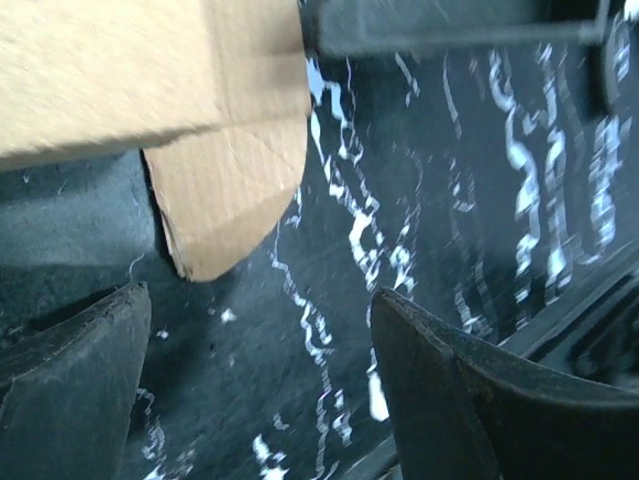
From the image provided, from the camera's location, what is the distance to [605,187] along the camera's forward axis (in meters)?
0.380

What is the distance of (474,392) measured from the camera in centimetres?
8.1

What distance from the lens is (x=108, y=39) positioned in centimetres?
8.2

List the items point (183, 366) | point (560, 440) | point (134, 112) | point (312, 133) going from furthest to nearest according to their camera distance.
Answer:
point (312, 133)
point (183, 366)
point (134, 112)
point (560, 440)

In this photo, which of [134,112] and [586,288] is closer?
[134,112]

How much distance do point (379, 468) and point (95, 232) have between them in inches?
7.18

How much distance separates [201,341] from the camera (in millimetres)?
168

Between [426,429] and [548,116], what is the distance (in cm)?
27.2

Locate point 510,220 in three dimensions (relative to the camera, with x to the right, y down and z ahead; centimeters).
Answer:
(11.3, -1.2, 29.7)

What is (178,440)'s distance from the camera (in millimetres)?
165

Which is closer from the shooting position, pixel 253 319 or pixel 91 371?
pixel 91 371

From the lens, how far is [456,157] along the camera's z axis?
258 millimetres

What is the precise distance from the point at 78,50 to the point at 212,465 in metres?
0.152

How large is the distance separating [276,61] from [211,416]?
135 mm

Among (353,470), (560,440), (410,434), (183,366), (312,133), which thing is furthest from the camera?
(353,470)

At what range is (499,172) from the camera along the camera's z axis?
0.285 meters

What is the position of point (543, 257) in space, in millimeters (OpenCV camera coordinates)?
(145, 11, 327)

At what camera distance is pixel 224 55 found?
15.8cm

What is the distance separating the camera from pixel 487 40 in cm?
14.4

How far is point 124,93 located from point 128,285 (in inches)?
2.83

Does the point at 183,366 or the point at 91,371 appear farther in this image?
the point at 183,366

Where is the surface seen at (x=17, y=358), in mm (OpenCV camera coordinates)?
(-56, 22, 81)

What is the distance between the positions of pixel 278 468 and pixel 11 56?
0.585 ft
